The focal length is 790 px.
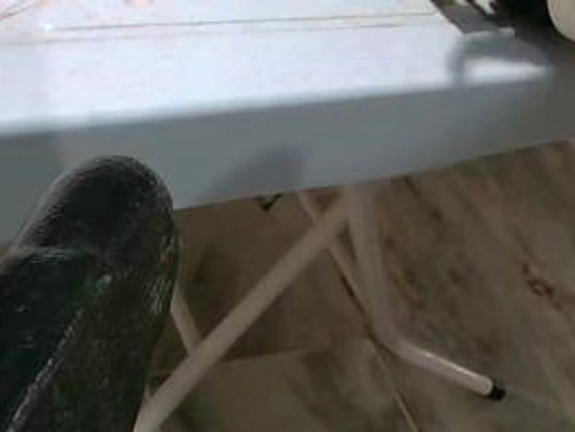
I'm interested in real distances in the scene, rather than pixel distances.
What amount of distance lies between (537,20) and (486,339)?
835 mm

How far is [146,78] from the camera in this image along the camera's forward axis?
214 millimetres

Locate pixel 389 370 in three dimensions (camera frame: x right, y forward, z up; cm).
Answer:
(12.9, 99.8, -19.4)

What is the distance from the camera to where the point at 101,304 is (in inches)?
2.93

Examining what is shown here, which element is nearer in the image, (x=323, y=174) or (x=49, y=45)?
(x=49, y=45)

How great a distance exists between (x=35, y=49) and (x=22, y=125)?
0.027 metres

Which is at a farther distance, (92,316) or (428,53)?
(428,53)

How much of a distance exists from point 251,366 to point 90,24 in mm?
775

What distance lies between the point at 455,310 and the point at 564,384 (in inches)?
6.89

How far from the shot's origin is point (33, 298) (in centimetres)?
7.0

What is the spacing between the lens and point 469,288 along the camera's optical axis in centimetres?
110.6

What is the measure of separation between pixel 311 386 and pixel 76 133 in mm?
801

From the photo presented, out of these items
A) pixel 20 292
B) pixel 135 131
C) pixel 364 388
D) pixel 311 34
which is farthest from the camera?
pixel 364 388

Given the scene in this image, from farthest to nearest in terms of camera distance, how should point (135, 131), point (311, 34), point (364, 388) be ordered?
point (364, 388), point (311, 34), point (135, 131)

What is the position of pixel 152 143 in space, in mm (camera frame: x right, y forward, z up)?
(-35, 212, 19)

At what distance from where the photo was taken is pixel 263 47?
235 mm

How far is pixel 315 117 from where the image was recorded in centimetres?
23.4

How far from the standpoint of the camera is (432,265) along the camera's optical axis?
1.116 meters

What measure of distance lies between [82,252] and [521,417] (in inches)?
39.76

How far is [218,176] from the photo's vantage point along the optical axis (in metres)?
0.231

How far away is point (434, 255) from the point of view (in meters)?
1.128

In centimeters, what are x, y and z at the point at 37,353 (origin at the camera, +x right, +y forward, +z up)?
(-1.9, 6.5, -1.1)

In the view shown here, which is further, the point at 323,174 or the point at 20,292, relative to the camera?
the point at 323,174
